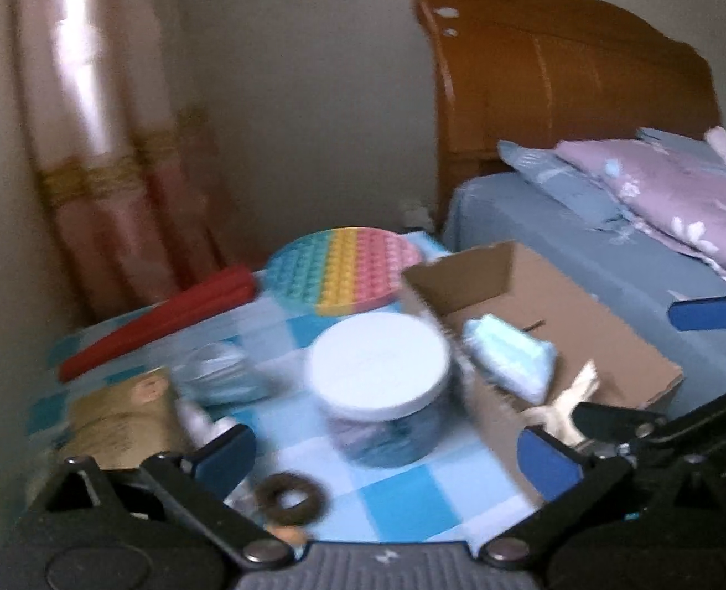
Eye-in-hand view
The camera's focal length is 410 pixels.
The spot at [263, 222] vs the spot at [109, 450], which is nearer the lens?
the spot at [109, 450]
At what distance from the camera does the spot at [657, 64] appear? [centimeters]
122.9 centimeters
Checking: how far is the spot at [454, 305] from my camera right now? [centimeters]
42.2 centimeters
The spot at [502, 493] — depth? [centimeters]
25.6 centimeters
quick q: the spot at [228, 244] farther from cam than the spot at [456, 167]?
nope
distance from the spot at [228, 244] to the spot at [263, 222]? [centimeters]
30.8 centimeters
